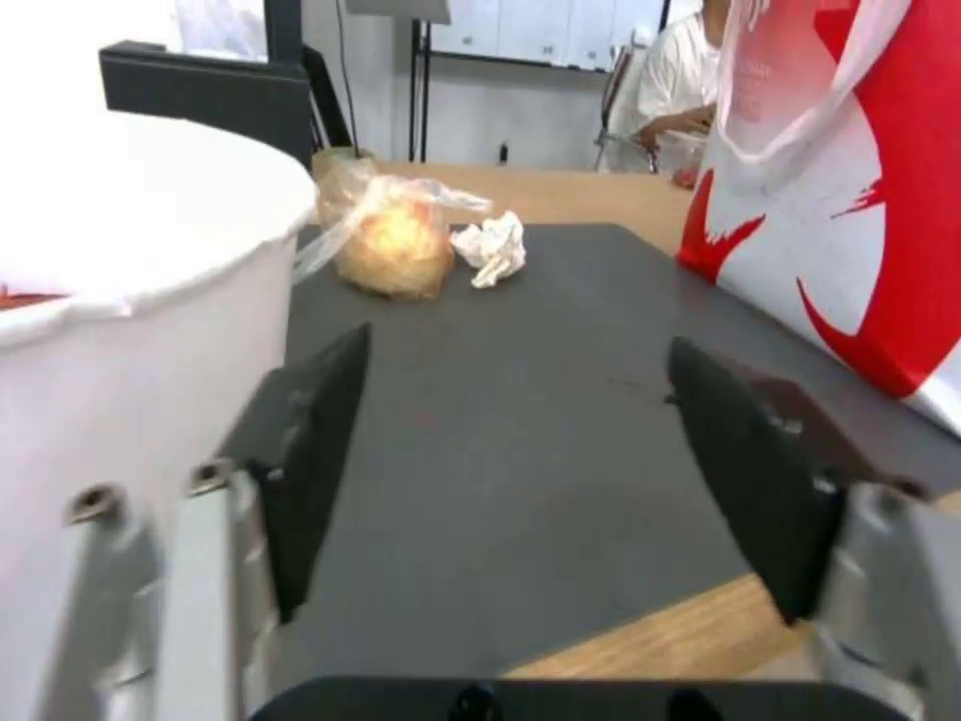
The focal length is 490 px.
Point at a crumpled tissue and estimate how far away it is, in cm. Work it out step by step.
Pixel: (493, 248)
Edge pixels: (467, 262), (523, 235)
Size in pixels = √((523 − 467)² + (262 − 235)²) = 62 px
Physical size ≈ 5.4 cm
Distance = focal length × physical size ÷ size in pixels = 490 × 5.4 ÷ 62 = 42.7 cm
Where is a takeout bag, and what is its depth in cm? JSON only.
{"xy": [852, 199], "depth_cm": 33.2}
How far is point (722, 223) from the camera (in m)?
0.46
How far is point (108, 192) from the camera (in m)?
0.27
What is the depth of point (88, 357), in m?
0.12
